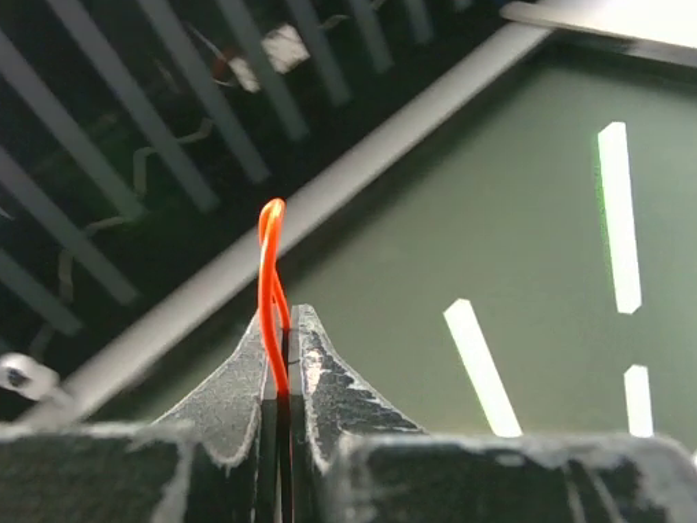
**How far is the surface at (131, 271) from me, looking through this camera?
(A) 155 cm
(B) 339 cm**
A

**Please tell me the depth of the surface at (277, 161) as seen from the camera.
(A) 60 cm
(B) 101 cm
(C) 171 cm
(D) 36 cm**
C

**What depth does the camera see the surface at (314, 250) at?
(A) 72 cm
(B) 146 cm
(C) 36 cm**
B

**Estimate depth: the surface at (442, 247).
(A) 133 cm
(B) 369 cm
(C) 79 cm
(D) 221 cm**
A

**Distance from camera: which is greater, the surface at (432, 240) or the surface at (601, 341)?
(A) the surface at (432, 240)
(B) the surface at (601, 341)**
A

